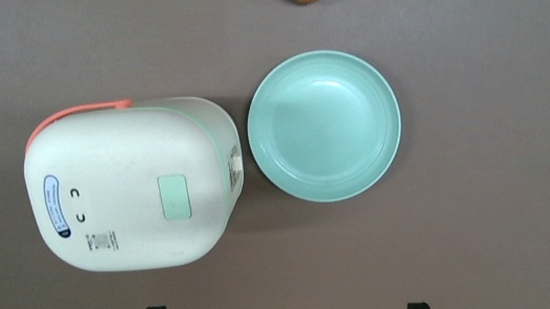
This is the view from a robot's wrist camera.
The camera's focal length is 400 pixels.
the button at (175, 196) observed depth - 14.9 inches
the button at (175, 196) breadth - 1.0 inches
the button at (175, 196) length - 1.8 inches
